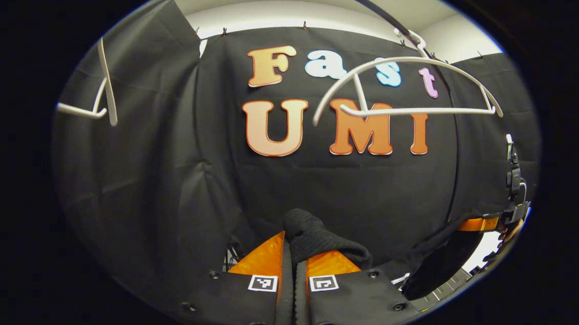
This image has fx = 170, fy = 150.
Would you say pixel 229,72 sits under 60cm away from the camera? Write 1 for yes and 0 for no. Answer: 0
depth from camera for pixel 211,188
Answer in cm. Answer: 77.9cm.
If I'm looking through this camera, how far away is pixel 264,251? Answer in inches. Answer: 4.1in.
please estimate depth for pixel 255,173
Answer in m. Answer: 0.811m.
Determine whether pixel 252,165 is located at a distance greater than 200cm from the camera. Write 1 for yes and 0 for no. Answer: 0
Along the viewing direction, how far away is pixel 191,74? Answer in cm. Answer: 71.3cm.
